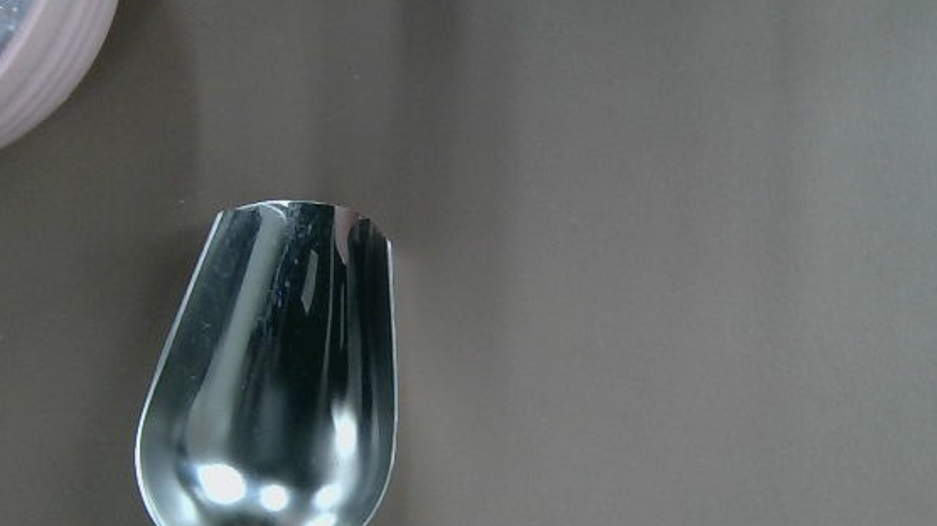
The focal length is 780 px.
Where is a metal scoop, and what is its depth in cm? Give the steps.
Pixel: (277, 395)
Opposite edges: (140, 490), (385, 490)
Span in the image = 385 − 140 = 245 px
Real span ≈ 9.1 cm
Distance = focal length × real span ÷ span in the image = 780 × 9.1 ÷ 245 = 29.0 cm
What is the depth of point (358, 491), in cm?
29.6
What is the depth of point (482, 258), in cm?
32.2
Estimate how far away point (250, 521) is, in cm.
29.4
